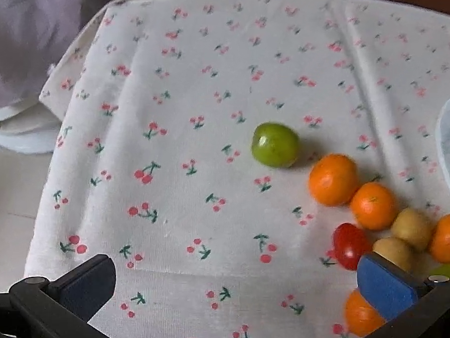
Q1. Would the centre of the photo get closer to the red tomato seen at <350, 246> if the red tomato seen at <350, 246> were nudged slightly rightward?
A. yes B. no
A1. B

Q2. With the camera held level facing north, which way from centre lies the red tomato seen at <350, 246>, east or west?
A. east B. west
A2. A

